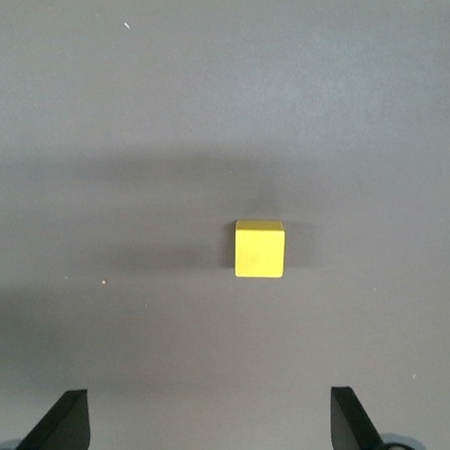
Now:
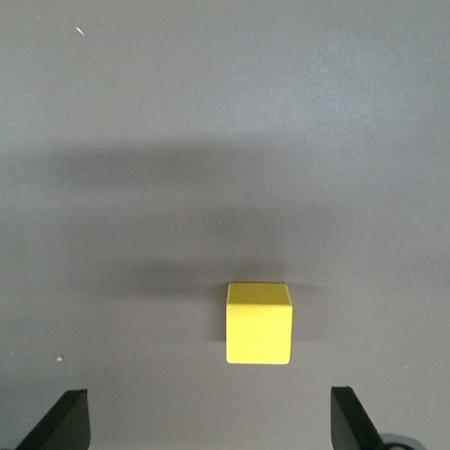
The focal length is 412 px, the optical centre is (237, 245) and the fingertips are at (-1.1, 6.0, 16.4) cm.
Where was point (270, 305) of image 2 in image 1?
[268, 230]
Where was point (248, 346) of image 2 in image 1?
[252, 263]
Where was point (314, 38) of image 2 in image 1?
[302, 32]
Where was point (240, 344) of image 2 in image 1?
[245, 261]
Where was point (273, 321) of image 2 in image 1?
[270, 242]
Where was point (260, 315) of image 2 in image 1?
[260, 238]
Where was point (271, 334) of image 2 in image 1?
[268, 253]
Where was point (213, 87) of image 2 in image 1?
[226, 68]
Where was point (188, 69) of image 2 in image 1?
[207, 55]
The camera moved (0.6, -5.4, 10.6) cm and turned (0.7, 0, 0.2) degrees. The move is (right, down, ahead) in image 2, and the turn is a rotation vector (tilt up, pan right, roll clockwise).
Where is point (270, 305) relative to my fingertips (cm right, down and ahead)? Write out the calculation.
In image 1: (268, 230)
Lens distortion: small
With the camera's turn undone = (268, 230) rotated by (-0.7, 0, -0.2) degrees = (268, 235)
Shift in y = 235 - 305 = -70 px
Pixels from centre = 235 - 245 = -10 px
Depth = (focal length * move down - pixels from centre * move ahead) / shift = (412 * (-5.4) - (-10) * 10.6) / (-70) = (-2224.8 - (-106)) / (-70) = -2118.8 / (-70) = 30.3 cm
Right of the camera = (x - centre x) * depth / focal length = (270 - 237) * 30.3 / 412 = 2.4 cm
Down from the camera = (y - centre y) * depth / focal length = (305 - 245) * 30.3 / 412 = 4.4 cm
Offset = (right, down, depth) - fingertips = (2.4, 4.4, 30.3) - (-1.1, 6.0, 16.4) = (3.5, -1.6, 13.9) cm
Would the fingertips close on that exact spot? no
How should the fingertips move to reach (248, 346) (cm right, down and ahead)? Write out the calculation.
In image 1: (252, 263)
Lens distortion: small
With the camera's turn undone = (252, 263) rotated by (-0.7, 0, -0.2) degrees = (252, 268)
Shift in y = 268 - 346 = -78 px
Pixels from centre = 268 - 245 = 23 px
Depth = (focal length * move down - pixels from centre * move ahead) / shift = (412 * (-5.4) - 23 * 10.6) / (-78) = (-2224.8 - 243.8) / (-78) = -2468.6 / (-78) = 31.6 cm
Right of the camera = (x - centre x) * depth / focal length = (248 - 237) * 31.6 / 412 = 0.8 cm
Down from the camera = (y - centre y) * depth / focal length = (346 - 245) * 31.6 / 412 = 7.7 cm
Offset = (right, down, depth) - fingertips = (0.8, 7.7, 31.6) - (-1.1, 6.0, 16.4) = (1.9, 1.7, 15.2) cm
Would the fingertips close on that exact spot? no
